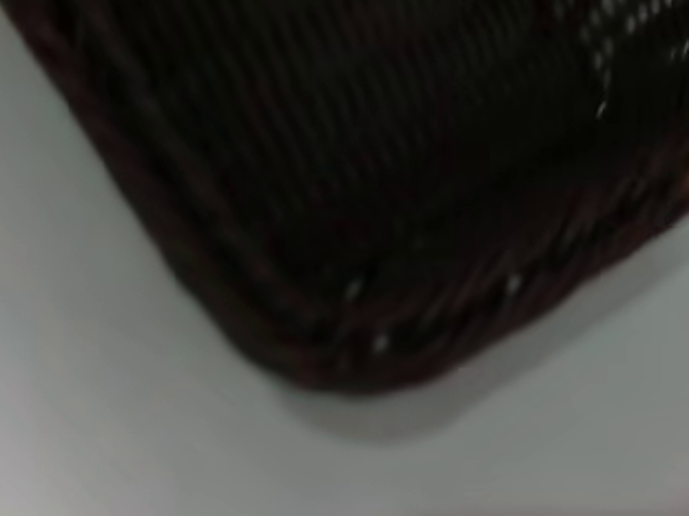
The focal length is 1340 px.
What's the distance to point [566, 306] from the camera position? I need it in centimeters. roughly 39.2 centimeters
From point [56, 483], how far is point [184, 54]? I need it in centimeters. roughly 12.1 centimeters
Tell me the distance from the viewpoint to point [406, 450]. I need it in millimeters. roughly 365 millimeters
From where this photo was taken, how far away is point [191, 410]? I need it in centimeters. roughly 35.1 centimeters
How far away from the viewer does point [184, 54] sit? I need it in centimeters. roughly 37.7 centimeters
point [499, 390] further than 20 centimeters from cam yes
